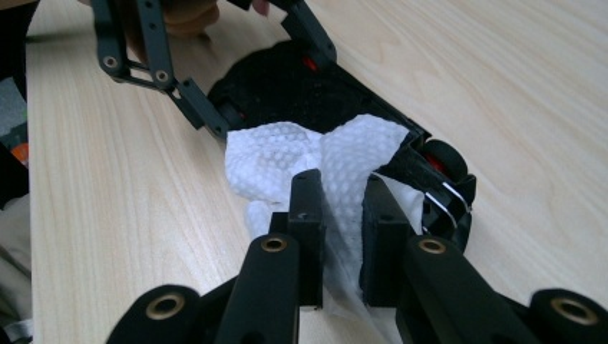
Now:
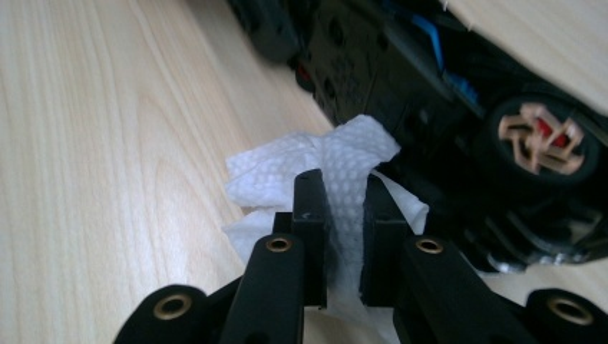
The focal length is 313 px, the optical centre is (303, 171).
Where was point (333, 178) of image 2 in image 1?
moved
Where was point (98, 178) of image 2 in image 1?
[119, 270]
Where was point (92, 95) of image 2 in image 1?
[114, 194]
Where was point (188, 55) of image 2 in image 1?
[188, 147]
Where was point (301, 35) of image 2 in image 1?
moved
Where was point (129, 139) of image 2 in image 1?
[142, 233]
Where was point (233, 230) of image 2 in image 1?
hidden
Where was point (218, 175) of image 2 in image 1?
[212, 261]
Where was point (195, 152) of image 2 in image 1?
[194, 241]
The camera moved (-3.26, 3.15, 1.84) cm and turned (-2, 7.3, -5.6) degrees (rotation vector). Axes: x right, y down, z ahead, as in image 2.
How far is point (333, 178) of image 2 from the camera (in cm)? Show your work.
Same point in image 1: it moved, so can't triangulate
Depth by eye ≈ 8.3 cm
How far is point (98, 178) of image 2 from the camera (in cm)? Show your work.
Same point in image 1: (119, 270)
Lens distortion: small
Corrected for the turn = (119, 270) rotated by (2, -7.3, 5.6) degrees = (54, 245)
Disparity in y = 245 - 178 = 67 px
Pixels from centre = 245 - 171 = 74 px
Depth = (focal length · move down - pixels from centre · move ahead) / disparity = (313 · 3.15 - 74 · 1.84) / 67 = (985.95 - 136.16) / 67 = 849.79 / 67 = 12.7 cm
